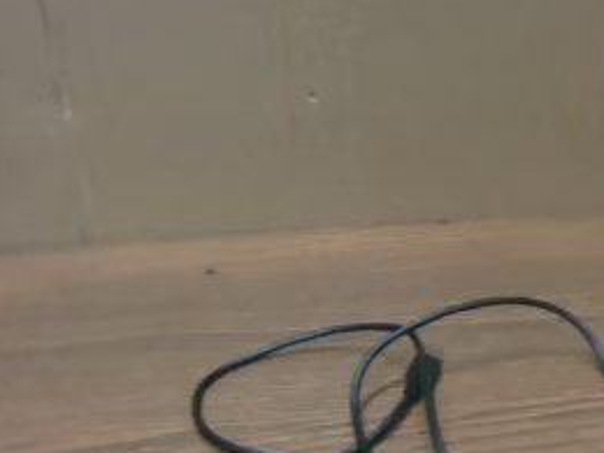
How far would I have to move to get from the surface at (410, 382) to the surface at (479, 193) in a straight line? 0.252 meters
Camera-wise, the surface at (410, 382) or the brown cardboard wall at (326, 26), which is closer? The surface at (410, 382)
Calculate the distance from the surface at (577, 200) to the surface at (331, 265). 0.224 meters
